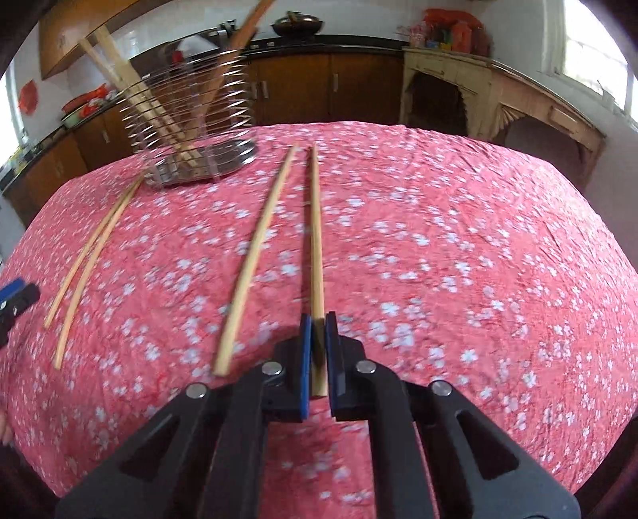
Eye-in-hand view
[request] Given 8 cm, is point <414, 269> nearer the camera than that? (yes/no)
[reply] no
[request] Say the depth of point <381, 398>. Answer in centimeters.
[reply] 6.1
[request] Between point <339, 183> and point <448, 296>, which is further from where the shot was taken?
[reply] point <339, 183>
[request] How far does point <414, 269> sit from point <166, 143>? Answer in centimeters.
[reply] 27.9
